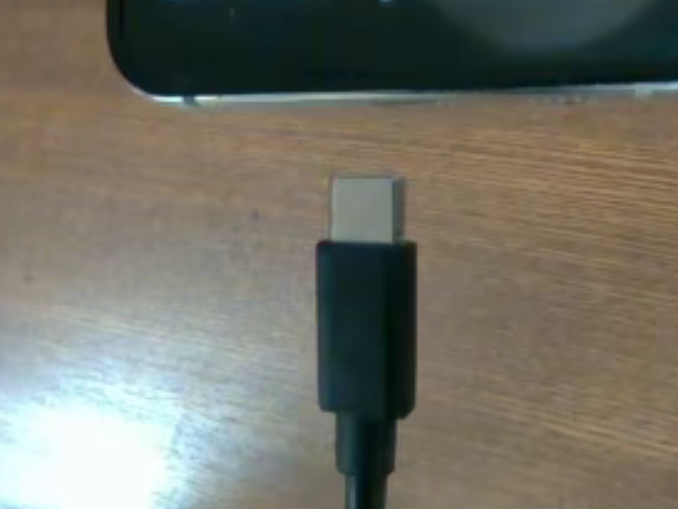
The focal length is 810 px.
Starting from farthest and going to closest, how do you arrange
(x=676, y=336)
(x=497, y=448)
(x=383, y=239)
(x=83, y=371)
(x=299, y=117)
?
1. (x=83, y=371)
2. (x=299, y=117)
3. (x=497, y=448)
4. (x=676, y=336)
5. (x=383, y=239)

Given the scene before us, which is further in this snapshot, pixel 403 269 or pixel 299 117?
pixel 299 117

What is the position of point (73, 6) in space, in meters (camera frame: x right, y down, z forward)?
(-0.144, -0.135, 0.447)

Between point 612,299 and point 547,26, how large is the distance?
243 mm

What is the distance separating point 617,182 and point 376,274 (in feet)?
0.79

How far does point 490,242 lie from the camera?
327 millimetres

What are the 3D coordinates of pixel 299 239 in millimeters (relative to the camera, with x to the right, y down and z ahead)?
(-18, -7, 371)

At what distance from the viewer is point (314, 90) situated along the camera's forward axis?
0.284 feet

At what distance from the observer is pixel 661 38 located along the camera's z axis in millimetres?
74

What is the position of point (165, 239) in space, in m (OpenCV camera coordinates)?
(-0.087, -0.007, 0.408)

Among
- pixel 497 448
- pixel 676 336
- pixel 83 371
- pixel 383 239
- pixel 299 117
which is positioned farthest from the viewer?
pixel 83 371

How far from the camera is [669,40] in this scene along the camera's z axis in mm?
74

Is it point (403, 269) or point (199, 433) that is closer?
point (403, 269)

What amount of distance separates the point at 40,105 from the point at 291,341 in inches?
8.14

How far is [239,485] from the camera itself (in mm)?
380

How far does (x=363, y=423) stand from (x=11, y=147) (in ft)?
1.40

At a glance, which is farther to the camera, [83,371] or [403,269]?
[83,371]

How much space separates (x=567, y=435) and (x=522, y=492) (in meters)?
0.03

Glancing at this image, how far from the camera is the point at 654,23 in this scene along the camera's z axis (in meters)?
0.07

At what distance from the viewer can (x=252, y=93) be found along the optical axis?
89mm

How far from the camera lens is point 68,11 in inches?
17.67

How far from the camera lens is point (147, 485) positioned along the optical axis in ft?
1.33

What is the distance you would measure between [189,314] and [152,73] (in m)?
0.31
